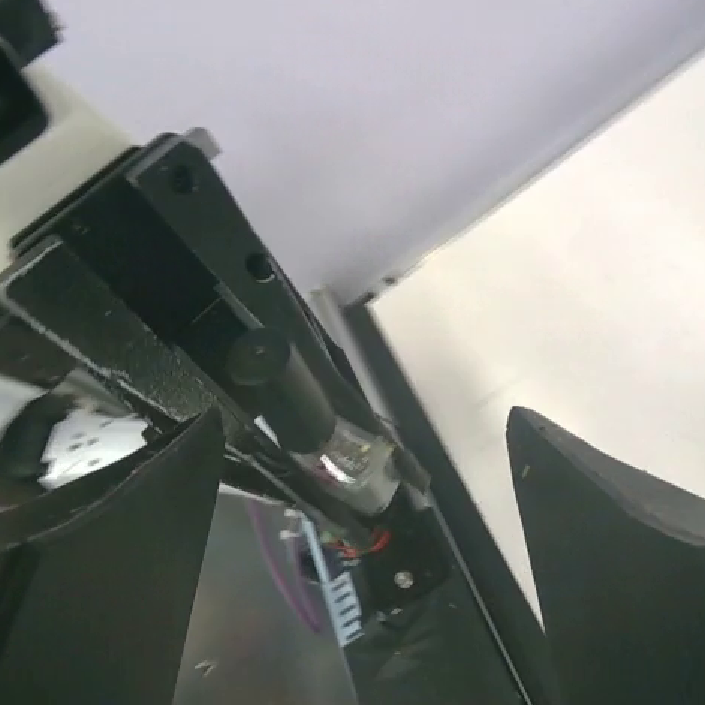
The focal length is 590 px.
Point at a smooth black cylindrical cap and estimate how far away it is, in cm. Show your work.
Pixel: (267, 364)
Edges: (261, 408), (311, 370)
Span in pixels = √((311 - 261)² + (408 - 370)²) = 63 px
Physical span ≈ 1.5 cm
Depth = focal length · physical span / span in pixels = 590 · 1.5 / 63 = 14.0 cm
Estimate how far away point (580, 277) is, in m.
0.57
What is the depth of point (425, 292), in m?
0.67
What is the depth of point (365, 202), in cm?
69.8
